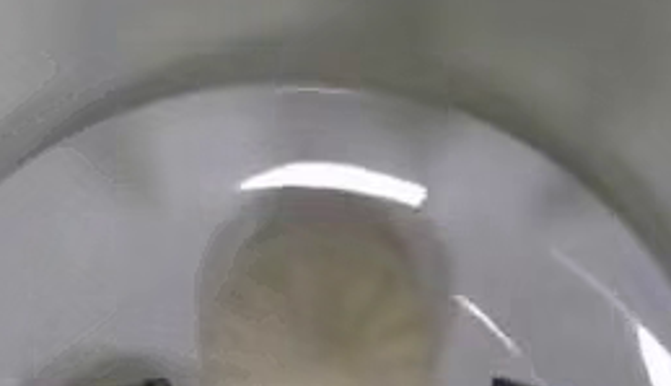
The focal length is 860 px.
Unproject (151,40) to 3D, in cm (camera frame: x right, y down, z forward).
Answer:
(-6.6, -5.4, 30.2)

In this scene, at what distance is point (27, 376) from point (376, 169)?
0.137 metres

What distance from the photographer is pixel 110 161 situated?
0.280 meters

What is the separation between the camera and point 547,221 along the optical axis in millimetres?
303

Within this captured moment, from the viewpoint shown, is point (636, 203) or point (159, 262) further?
point (636, 203)

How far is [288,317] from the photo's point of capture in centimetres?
29.5

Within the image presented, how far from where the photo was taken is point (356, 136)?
29.3 centimetres

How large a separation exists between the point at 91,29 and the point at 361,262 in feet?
0.411

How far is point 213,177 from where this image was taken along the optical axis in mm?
288

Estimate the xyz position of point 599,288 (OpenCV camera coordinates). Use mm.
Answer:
(92, 34, 306)

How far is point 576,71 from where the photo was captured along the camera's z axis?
323 mm

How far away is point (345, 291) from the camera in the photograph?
0.298 meters

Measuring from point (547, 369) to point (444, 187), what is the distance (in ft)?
0.245

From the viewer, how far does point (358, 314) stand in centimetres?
29.9

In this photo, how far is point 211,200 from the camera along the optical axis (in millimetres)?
290

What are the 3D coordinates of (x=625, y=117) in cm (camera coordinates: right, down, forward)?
(10.7, -2.8, 32.4)

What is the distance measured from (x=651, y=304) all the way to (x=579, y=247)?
0.033m

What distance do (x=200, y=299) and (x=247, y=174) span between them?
1.79 inches

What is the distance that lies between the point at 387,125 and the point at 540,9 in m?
0.079
